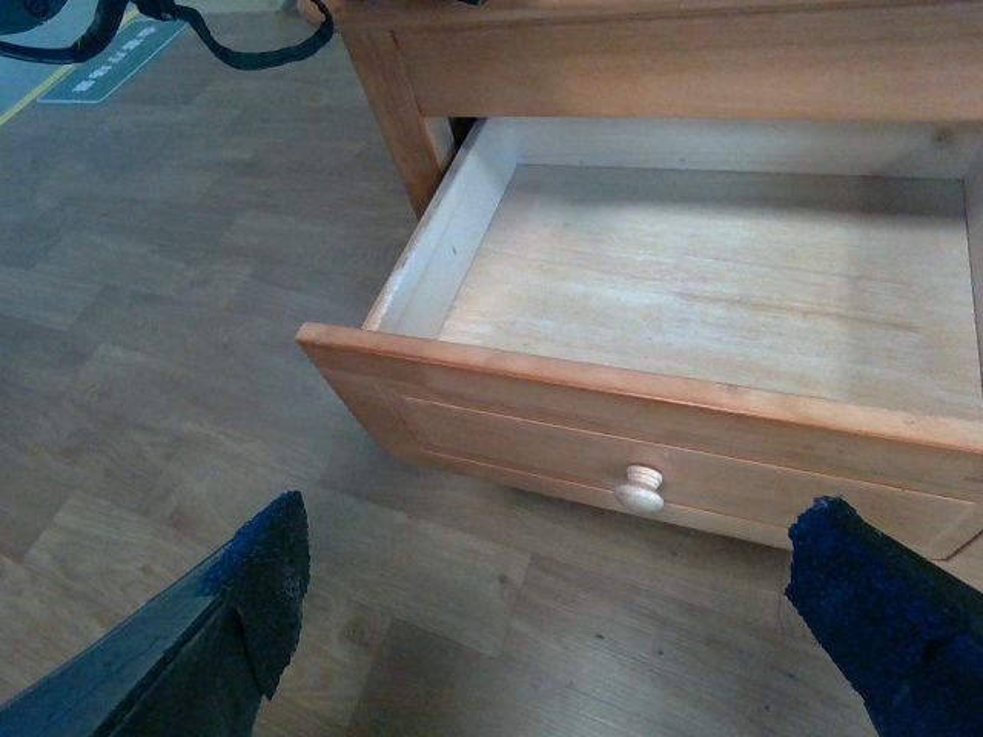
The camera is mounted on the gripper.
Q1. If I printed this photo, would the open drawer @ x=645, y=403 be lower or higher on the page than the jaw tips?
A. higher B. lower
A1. A

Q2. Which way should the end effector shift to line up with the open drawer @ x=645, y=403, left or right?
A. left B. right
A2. B

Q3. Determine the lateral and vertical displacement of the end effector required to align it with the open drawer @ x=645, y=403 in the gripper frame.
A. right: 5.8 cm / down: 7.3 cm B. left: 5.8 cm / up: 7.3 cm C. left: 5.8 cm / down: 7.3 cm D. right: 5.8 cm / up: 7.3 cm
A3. A

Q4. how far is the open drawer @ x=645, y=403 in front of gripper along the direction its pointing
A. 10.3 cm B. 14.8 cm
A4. B

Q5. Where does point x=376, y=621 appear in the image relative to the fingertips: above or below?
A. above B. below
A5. B

